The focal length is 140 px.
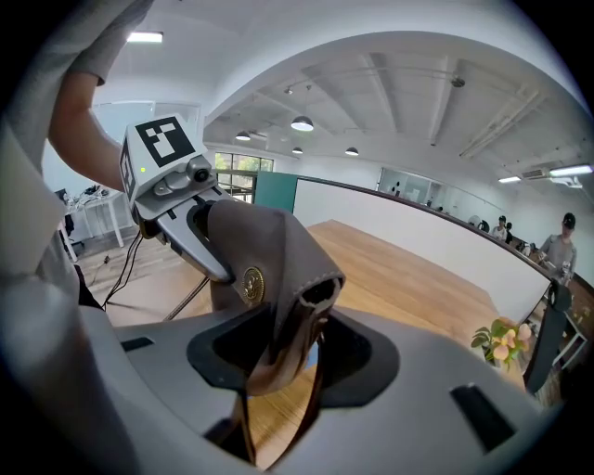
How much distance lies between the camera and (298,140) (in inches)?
219.88

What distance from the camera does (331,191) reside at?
86.3 centimetres

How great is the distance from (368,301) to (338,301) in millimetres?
84

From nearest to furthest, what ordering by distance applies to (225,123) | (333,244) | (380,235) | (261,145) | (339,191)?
(333,244) < (380,235) < (339,191) < (225,123) < (261,145)

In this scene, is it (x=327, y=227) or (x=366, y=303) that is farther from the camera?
(x=327, y=227)

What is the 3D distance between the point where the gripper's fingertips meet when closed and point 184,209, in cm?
14.8

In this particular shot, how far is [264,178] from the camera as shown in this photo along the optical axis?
1.348 m

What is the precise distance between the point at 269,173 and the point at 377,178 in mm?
5898

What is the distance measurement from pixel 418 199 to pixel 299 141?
6.010m

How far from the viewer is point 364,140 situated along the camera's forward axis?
16.787 feet

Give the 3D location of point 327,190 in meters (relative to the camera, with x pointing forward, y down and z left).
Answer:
(0.884, -0.286, -0.191)

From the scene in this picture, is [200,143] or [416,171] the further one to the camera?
[416,171]

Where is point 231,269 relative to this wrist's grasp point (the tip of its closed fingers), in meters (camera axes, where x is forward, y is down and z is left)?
(0.021, -0.018, 0.058)

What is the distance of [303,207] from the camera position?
1.041m

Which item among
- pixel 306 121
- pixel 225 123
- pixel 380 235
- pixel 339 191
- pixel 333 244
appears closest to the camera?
pixel 333 244

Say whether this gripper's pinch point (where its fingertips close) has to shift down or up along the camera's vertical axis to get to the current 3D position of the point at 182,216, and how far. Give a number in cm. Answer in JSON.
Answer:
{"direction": "up", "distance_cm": 7.2}

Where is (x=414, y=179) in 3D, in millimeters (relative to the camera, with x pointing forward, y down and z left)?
(4996, -2473, -5251)

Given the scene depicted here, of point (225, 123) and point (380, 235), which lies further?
point (225, 123)

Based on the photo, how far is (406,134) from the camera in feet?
13.124

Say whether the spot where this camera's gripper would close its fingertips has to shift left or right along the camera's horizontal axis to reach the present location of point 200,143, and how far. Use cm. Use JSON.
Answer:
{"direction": "left", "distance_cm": 11.0}

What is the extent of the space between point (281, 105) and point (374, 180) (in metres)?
4.742

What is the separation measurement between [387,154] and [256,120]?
17.955ft

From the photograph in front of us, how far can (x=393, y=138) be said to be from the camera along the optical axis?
4.472m

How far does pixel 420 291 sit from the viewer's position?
1.138 ft

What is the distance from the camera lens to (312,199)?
3.196 feet

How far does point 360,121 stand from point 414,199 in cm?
411.8

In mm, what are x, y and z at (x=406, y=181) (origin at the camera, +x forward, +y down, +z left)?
(5264, -2433, -4963)
